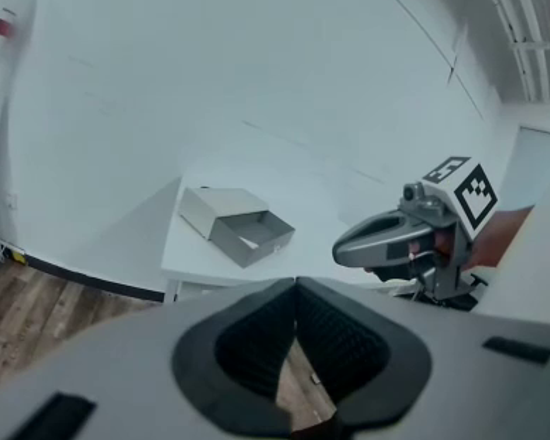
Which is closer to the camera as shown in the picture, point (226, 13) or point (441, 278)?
point (441, 278)

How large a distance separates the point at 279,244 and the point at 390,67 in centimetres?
115.1

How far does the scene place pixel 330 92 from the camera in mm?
881

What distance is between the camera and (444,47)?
3.028 ft

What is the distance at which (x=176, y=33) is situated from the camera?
23.60 inches

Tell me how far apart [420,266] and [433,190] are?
93mm

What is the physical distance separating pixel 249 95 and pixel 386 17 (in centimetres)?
93.6

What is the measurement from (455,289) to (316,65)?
996mm

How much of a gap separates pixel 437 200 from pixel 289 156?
83.0 centimetres

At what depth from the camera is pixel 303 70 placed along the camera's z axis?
799 mm

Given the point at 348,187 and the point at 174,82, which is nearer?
the point at 174,82

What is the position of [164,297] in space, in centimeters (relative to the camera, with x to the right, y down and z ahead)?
(-56.3, 41.4, 105.3)

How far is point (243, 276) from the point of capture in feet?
1.51

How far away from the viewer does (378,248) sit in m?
0.21

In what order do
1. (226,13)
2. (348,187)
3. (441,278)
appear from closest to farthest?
(441,278), (226,13), (348,187)

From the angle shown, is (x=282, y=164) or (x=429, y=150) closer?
(x=282, y=164)

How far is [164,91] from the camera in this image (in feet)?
2.29

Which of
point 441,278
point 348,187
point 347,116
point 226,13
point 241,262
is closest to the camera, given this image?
point 441,278

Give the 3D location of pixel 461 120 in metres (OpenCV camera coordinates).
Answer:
(1.536, -0.747, 1.248)

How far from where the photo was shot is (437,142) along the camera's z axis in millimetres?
1242

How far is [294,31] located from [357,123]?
1.842 ft

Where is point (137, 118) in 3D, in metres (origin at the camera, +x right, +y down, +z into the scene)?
(-0.557, -0.379, 0.713)

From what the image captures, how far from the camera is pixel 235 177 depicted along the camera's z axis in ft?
3.09
